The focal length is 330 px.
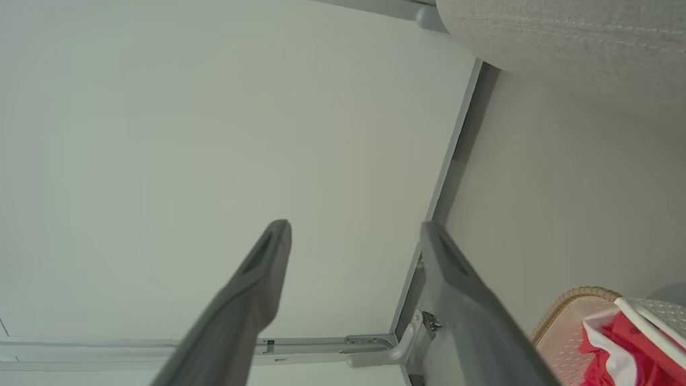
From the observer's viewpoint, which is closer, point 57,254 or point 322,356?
point 57,254

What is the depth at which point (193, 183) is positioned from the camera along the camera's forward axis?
30.53 inches

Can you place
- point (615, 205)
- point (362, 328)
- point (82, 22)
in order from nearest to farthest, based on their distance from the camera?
point (615, 205) < point (82, 22) < point (362, 328)

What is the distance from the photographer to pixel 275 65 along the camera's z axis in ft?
2.265

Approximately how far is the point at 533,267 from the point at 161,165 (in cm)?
81.6

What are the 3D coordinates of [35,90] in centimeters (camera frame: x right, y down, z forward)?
(-61.5, -20.6, 63.9)

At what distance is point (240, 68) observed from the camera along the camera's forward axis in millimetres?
683

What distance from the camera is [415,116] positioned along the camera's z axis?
780 millimetres

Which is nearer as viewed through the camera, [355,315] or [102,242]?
[102,242]

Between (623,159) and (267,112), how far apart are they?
646mm

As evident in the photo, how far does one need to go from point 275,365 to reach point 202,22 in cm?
87.2

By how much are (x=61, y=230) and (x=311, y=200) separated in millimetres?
610

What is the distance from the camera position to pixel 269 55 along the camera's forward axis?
2.234ft

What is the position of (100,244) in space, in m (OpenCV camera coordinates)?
(-0.607, 0.130, 0.806)

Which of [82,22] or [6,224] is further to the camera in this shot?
[6,224]

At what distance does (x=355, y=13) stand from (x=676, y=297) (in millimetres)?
689

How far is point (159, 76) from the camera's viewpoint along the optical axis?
66.6cm

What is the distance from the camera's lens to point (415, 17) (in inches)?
26.94

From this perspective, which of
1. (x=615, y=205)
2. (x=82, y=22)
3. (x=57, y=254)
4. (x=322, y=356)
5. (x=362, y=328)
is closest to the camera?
(x=615, y=205)

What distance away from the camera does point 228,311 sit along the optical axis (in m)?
0.076

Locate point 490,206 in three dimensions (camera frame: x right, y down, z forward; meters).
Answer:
(0.344, 0.031, 0.765)

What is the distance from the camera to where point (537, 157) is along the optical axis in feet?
2.085

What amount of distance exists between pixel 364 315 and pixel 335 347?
13.7 centimetres
